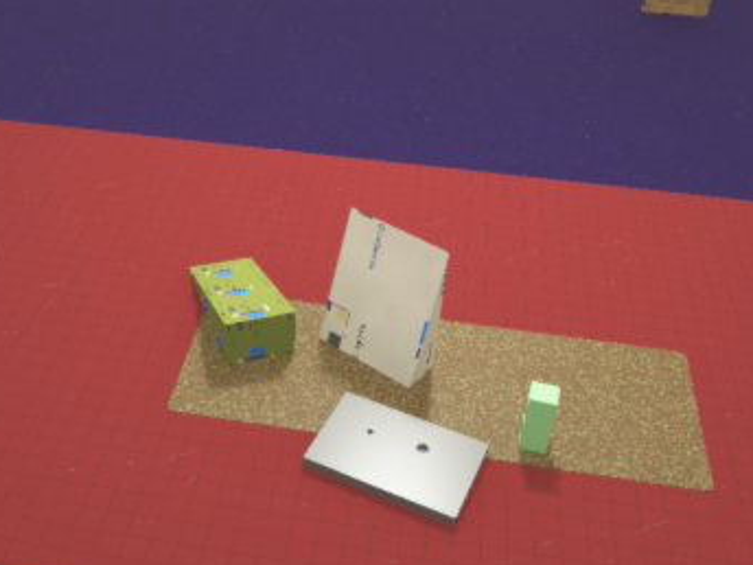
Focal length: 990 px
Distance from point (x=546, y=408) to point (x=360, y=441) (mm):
184
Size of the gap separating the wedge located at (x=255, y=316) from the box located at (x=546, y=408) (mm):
257
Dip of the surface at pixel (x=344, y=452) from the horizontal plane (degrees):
0
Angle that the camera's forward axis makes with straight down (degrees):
52
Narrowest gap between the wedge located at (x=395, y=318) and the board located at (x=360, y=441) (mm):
48
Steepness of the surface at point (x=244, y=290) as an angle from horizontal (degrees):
18
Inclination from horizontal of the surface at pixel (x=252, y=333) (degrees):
90
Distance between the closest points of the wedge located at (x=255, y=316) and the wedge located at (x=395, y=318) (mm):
36
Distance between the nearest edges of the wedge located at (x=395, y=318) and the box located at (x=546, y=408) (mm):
121
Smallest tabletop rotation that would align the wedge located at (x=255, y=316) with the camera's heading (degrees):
25
